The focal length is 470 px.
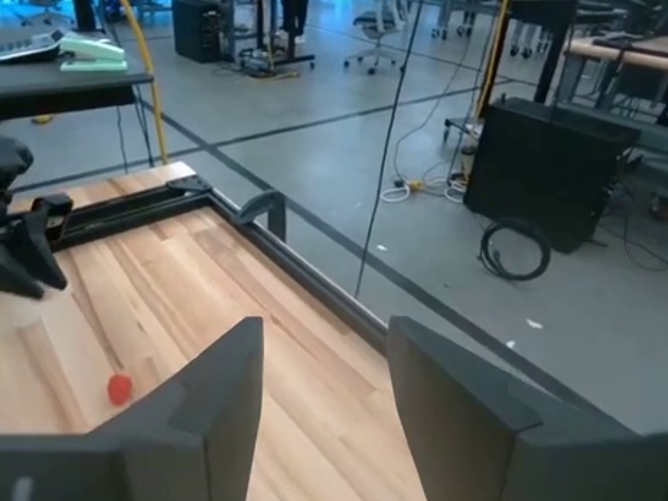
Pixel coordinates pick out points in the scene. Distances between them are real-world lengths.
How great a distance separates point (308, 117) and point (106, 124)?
1.527 meters

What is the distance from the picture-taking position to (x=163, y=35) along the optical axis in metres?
5.794

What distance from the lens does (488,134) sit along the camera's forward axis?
2355 millimetres

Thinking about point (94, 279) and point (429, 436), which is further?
point (94, 279)

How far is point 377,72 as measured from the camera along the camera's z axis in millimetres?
4964

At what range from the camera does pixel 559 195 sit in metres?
2.238

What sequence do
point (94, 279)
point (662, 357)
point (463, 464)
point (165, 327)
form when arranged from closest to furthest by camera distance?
1. point (463, 464)
2. point (165, 327)
3. point (94, 279)
4. point (662, 357)

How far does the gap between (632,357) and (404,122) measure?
2.471m

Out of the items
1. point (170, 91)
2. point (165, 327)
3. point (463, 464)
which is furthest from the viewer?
point (170, 91)

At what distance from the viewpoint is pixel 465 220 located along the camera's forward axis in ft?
8.267

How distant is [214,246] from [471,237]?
1916 mm

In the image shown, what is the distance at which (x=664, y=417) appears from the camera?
61.60 inches

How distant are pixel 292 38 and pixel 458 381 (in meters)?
5.422

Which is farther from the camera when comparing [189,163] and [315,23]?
[315,23]

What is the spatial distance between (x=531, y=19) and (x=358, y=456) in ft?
8.120

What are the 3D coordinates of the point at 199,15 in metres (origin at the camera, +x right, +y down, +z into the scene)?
(-1.409, -2.464, 4.743)

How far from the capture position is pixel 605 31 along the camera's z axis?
239.6 centimetres

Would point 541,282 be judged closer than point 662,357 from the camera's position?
No

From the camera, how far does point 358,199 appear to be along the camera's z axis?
2.624m

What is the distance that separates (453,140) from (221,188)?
178.7 cm

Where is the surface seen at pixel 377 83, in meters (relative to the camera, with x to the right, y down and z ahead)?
(0.413, -1.651, 4.657)

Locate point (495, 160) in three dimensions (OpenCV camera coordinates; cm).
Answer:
(78.8, -44.2, 238.5)

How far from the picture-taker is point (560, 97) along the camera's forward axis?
2.559 metres
